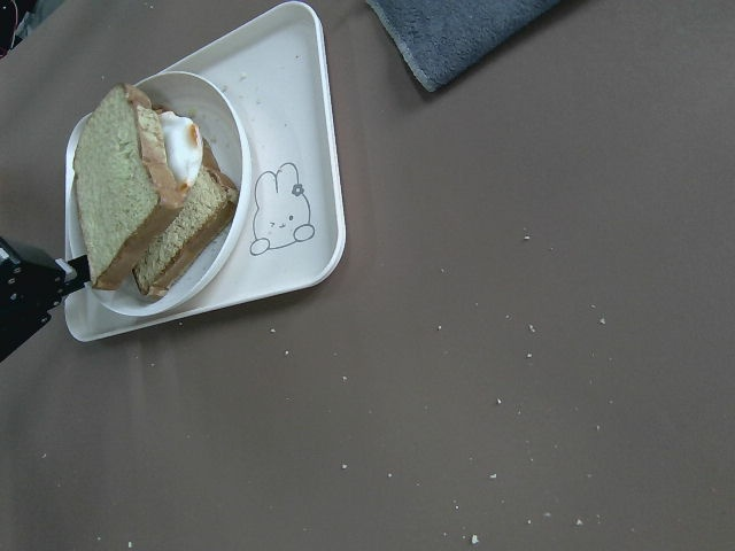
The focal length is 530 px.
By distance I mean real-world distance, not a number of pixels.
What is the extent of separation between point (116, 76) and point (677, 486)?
1.851ft

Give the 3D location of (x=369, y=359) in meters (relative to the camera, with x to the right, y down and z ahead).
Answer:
(0.000, 0.055, 0.340)

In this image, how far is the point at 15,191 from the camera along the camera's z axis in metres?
0.59

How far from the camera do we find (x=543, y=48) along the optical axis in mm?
310

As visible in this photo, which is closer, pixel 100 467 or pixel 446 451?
pixel 446 451

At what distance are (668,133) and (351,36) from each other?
0.22 meters

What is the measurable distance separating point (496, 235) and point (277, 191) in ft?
0.56

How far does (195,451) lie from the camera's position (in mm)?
405

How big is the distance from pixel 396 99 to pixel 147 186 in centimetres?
18.6

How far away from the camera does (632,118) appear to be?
28.1 centimetres

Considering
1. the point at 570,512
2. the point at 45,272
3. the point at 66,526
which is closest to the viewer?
the point at 570,512

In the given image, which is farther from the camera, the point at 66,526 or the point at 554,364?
the point at 66,526

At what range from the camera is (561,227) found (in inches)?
11.47

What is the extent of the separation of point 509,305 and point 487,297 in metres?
0.01

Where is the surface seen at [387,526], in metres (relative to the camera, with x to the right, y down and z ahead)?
(0.011, 0.152, 0.318)

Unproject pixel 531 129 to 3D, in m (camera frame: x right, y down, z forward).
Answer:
(0.094, -0.084, 0.308)

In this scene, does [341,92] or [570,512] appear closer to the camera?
[570,512]

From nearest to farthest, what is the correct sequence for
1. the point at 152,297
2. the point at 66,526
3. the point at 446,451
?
the point at 446,451, the point at 152,297, the point at 66,526

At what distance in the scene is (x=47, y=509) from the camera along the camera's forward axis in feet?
1.60

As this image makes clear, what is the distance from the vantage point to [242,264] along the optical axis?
0.40 m

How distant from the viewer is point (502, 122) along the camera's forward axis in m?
0.32

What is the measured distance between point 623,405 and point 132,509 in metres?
0.38

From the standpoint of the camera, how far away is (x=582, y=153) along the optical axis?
29.1 cm
